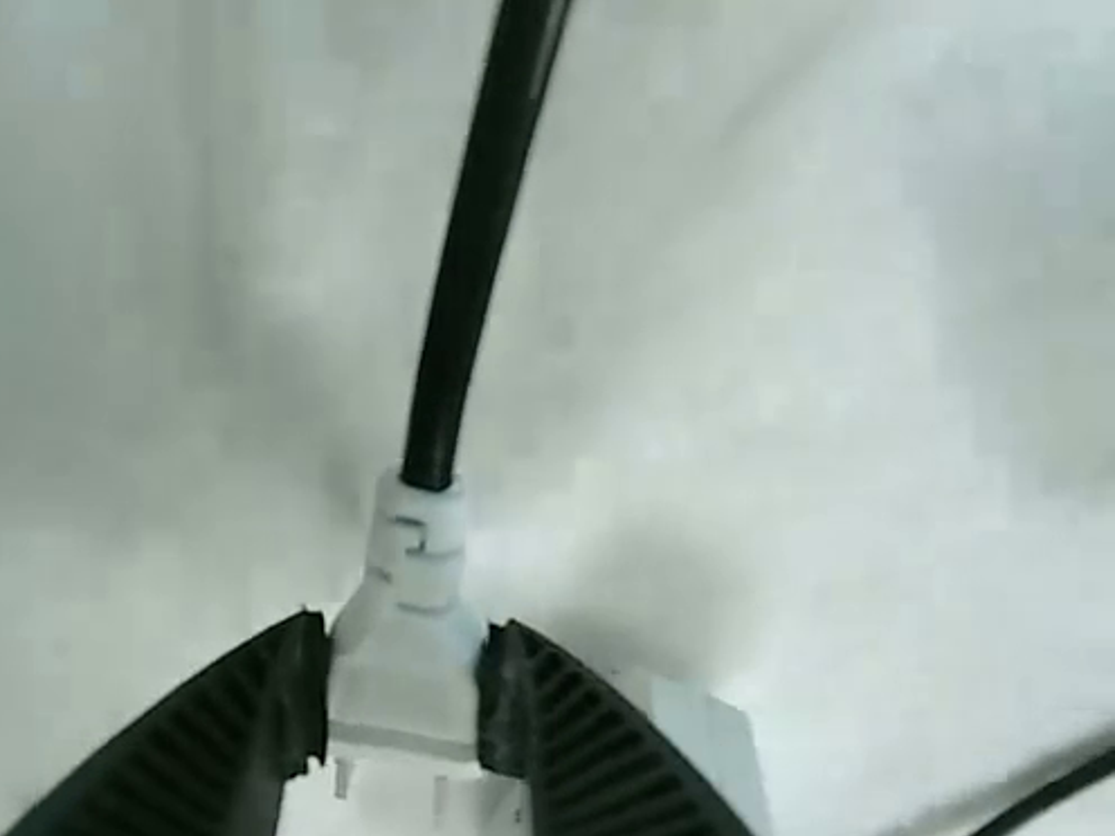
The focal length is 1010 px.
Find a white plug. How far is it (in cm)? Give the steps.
Location: (403, 697)
Edges: (403, 764), (412, 487)
Span in pixels = sqrt((412 - 403)^2 + (764 - 487)^2) = 277 px
Physical span: about 3.5 cm
Distance = focal length * physical span / span in pixels = 1010 * 3.5 / 277 = 12.8 cm
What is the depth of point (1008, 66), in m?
0.115
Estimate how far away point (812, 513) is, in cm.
14.0
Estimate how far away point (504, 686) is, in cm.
12.1
